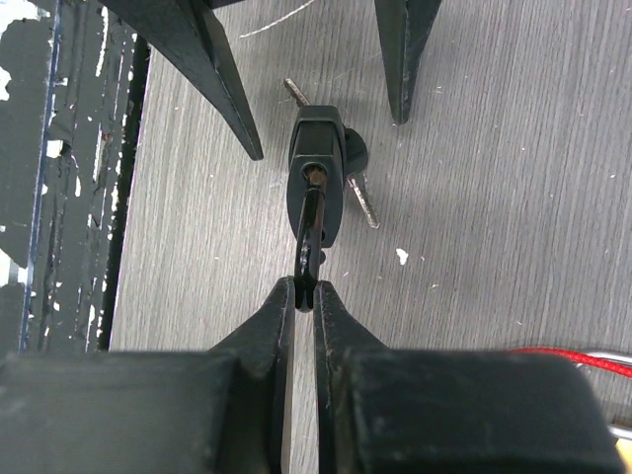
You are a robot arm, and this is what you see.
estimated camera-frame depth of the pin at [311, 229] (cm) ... 14.2
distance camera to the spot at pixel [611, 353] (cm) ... 22.5
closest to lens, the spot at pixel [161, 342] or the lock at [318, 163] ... lock at [318, 163]
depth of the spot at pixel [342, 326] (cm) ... 9.6
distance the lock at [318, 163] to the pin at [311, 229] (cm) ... 3.2
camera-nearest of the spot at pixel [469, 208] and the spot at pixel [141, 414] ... spot at pixel [141, 414]
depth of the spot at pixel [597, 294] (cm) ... 23.0
